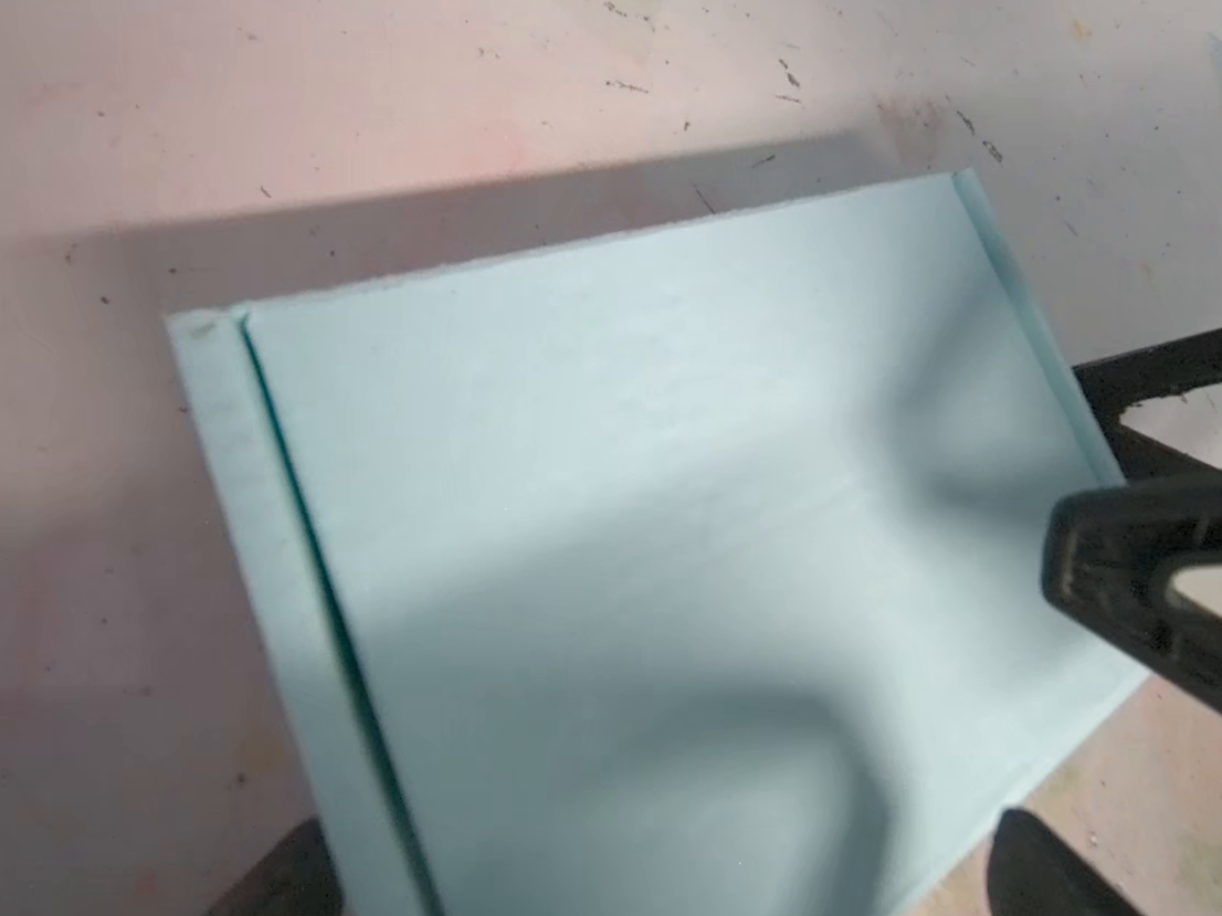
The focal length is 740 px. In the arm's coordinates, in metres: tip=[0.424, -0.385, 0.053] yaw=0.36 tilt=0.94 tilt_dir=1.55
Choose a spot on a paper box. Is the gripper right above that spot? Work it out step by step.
Paper box: at (661, 544)
Where the gripper would land: (653, 850)
Gap right in the image ≈ -0.001 m
Gap up in the image ≈ 0.035 m
Image right, in the arm's axes = (cos(yaw), sin(yaw)) = (cos(0.36), sin(0.36)) = (0.936, 0.352)
Image up, in the arm's axes = (-sin(yaw), cos(yaw)) = (-0.352, 0.936)
Move = gap right * image right + gap up * image up = -0.001 * (0.936, 0.352) + 0.035 * (-0.352, 0.936) = (-0.013, 0.032) m
Target = tip + move = (0.424, -0.385) + (-0.013, 0.032) = (0.411, -0.353) m
Length of the move = sqrt((-0.013)^2 + 0.032^2) = 0.035 m
Lined up (within 0.02 m)? 0.035 >= 0.02, so no
